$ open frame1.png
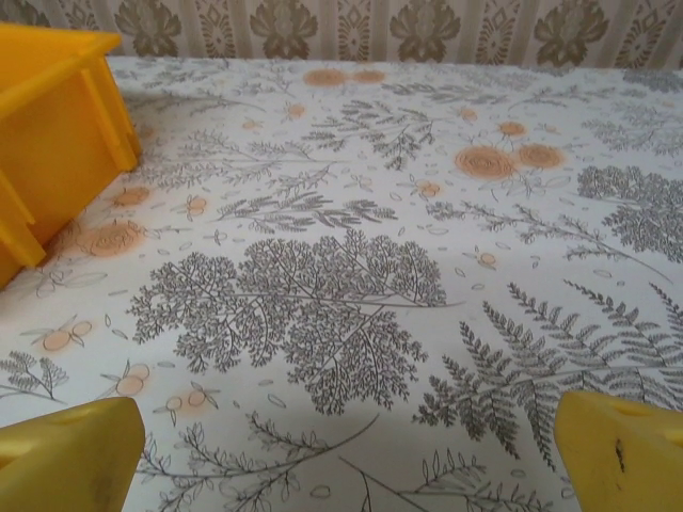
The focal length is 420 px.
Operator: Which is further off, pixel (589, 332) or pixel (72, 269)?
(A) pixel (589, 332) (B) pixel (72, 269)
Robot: B
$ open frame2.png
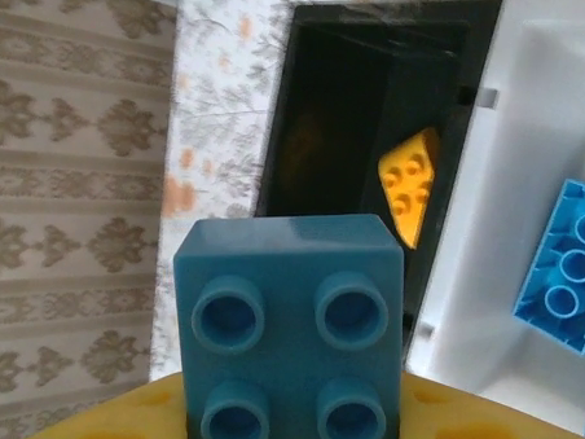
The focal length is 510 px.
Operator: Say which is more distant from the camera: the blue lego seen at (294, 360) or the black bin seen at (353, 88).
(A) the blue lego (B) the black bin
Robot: B
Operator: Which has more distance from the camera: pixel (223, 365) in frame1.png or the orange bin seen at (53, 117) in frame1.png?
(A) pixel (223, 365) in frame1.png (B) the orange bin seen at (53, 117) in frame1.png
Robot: B
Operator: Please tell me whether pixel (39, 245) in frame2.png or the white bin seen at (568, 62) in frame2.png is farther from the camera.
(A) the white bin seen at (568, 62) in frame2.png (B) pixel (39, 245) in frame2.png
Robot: B
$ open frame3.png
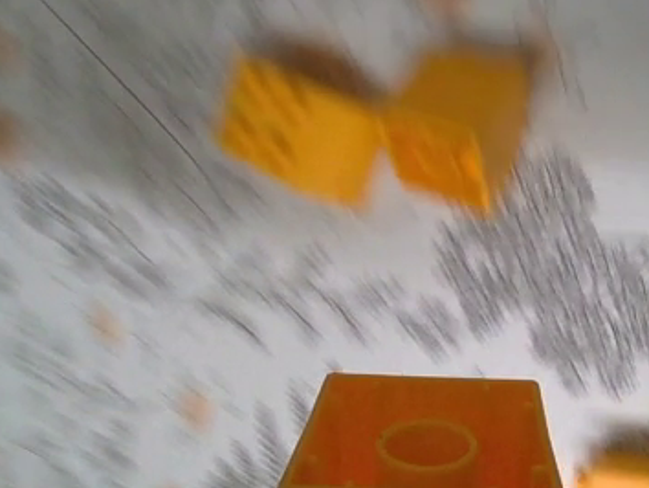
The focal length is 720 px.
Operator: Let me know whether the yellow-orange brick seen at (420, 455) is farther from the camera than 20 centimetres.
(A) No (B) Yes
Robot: A
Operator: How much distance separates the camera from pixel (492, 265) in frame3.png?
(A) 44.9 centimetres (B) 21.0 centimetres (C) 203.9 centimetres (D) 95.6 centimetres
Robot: B
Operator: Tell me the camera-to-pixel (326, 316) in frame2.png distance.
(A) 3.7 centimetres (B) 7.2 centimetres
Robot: B
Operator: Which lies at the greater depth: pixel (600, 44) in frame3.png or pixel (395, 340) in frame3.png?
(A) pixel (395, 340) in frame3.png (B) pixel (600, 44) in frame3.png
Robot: A
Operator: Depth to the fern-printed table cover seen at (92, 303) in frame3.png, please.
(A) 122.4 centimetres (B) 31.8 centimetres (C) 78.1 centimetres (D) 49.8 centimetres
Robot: B
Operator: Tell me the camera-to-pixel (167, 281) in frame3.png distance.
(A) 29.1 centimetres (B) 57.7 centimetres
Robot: A
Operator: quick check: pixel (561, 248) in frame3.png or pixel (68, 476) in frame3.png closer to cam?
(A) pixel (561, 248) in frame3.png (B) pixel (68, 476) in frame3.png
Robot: A
